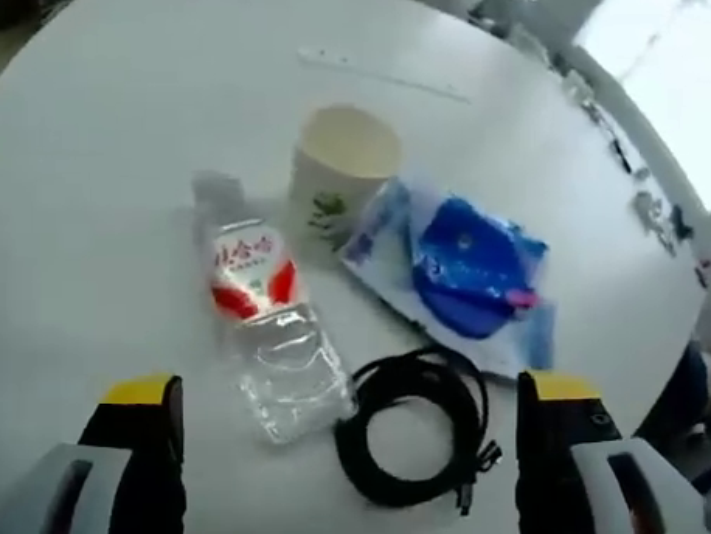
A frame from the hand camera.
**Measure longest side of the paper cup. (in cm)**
10.3

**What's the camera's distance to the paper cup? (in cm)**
20.8

